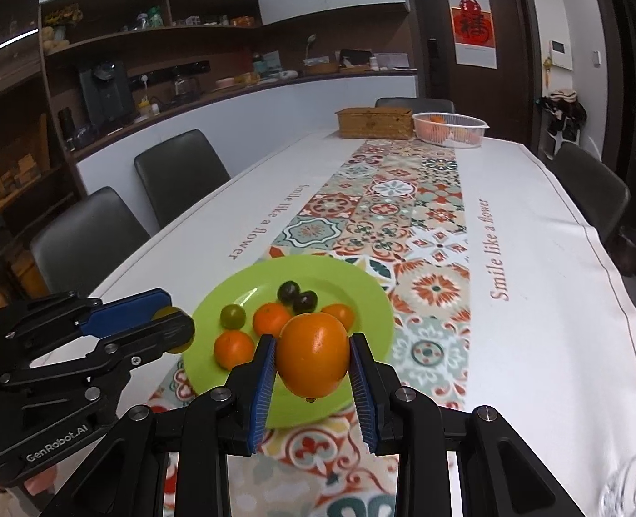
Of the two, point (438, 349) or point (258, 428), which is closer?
point (258, 428)

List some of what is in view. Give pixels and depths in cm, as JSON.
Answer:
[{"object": "orange fruit", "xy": [314, 354], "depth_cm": 10.2}]

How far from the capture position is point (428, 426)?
60 millimetres

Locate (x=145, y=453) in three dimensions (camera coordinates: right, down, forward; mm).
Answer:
(-44, 49, 48)

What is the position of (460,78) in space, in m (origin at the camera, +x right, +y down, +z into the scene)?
(1.109, -1.394, 1.632)

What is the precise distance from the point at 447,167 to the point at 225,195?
1.809ft

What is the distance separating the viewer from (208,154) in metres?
1.096

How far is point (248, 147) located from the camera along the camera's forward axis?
147.8cm

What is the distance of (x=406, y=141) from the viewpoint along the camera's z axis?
83.3cm

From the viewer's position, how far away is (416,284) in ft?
1.050

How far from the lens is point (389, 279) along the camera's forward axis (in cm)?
33.5

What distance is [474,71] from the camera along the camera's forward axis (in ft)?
5.059

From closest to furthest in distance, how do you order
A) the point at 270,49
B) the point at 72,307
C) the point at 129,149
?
1. the point at 72,307
2. the point at 129,149
3. the point at 270,49

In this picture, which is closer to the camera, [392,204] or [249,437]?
[249,437]

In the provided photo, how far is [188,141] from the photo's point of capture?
3.356 ft

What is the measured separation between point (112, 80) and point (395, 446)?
1.636 meters

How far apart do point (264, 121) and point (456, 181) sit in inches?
54.75

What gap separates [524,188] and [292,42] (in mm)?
2101
